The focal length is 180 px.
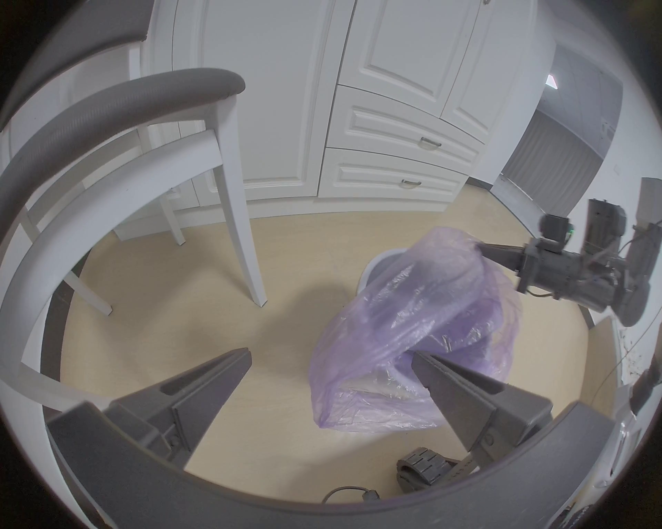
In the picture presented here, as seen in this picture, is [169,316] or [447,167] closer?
[169,316]

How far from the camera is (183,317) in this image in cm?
36.2

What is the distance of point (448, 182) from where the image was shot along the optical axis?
2.400 feet

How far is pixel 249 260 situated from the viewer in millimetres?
292

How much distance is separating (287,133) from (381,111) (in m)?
0.284

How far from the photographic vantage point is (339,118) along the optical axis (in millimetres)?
414

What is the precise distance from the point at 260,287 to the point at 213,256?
0.247 meters

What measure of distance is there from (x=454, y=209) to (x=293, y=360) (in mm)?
1264

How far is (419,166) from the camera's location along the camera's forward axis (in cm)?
62.0

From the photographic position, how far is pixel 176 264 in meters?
0.444

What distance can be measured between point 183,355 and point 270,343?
21.3 centimetres

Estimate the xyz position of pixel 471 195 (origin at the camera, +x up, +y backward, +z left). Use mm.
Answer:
(660, -1346, -1329)

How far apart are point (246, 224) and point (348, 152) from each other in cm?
43.9

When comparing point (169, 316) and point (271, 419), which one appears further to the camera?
point (169, 316)

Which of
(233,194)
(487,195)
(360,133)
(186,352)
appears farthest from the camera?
(487,195)

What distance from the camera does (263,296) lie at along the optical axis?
0.408 metres

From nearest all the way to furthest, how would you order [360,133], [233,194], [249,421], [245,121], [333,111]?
[233,194]
[249,421]
[245,121]
[333,111]
[360,133]

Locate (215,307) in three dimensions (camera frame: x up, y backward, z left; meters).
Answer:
(-0.108, -0.399, 0.292)

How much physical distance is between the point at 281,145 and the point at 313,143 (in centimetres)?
9.2

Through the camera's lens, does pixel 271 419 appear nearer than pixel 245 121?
Yes

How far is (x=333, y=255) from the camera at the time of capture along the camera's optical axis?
576 millimetres

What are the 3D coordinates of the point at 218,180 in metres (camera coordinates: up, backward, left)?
(0.100, -0.178, 0.133)

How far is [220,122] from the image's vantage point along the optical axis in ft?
0.409
